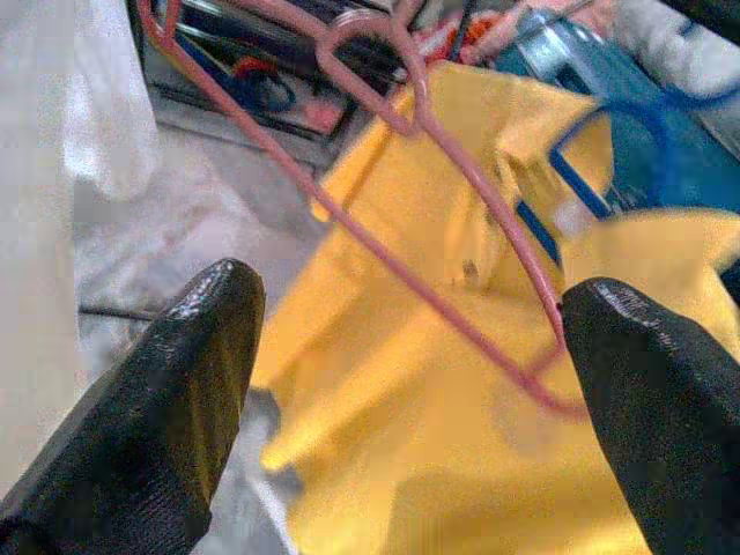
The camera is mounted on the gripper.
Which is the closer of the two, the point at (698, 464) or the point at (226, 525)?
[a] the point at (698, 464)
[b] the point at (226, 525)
a
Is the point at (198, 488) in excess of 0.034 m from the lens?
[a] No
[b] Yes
b
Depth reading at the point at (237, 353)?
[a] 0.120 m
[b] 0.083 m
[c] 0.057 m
b
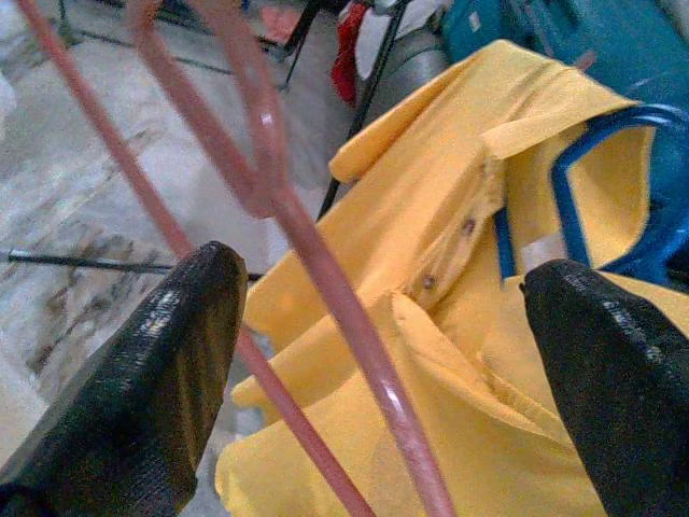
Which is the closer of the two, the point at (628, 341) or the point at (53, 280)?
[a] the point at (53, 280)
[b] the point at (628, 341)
b
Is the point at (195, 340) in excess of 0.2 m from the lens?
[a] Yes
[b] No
b
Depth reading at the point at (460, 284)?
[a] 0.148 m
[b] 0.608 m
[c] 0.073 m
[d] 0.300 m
d
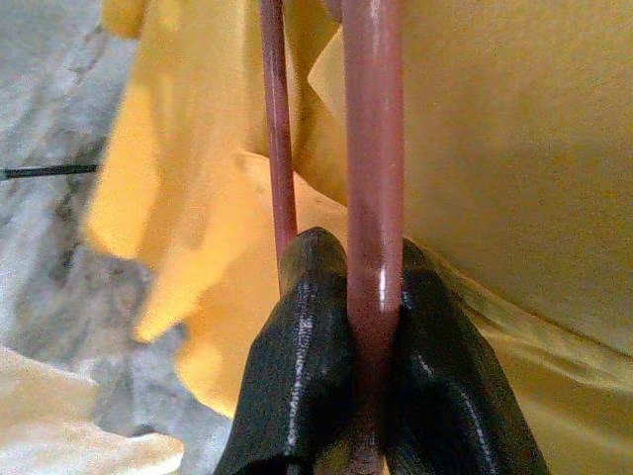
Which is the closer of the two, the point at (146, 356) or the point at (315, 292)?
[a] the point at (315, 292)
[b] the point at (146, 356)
a
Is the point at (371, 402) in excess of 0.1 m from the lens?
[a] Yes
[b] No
b
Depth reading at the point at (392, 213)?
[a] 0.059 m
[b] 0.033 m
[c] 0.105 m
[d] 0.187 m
a
